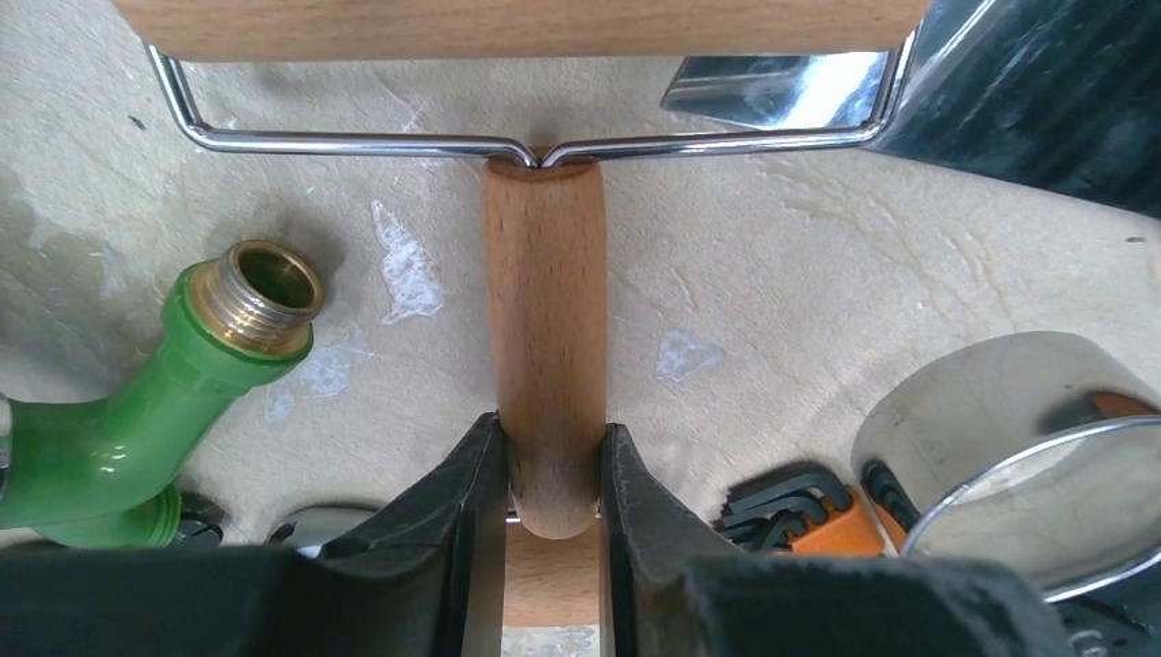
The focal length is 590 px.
The real width of the roller handle at (545, 256) is roughly 22 mm.
In camera coordinates, the green nozzle has a depth of 121 mm.
The roller handle at (545, 256) sits 100 mm from the camera.
